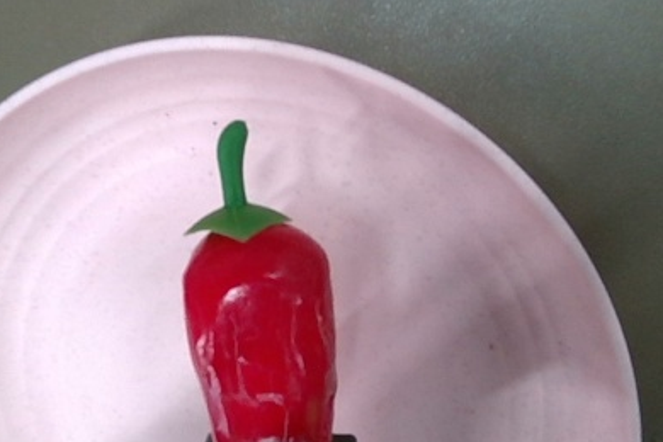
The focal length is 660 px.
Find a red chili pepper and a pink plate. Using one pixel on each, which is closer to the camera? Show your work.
Red chili pepper: pixel (260, 337), depth ≈ 12.2 cm
Pink plate: pixel (28, 318), depth ≈ 18.8 cm
Depths: 12.2 < 18.8
Closer: red chili pepper
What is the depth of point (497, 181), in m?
0.146
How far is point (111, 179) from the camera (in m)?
0.174
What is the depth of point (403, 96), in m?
0.140
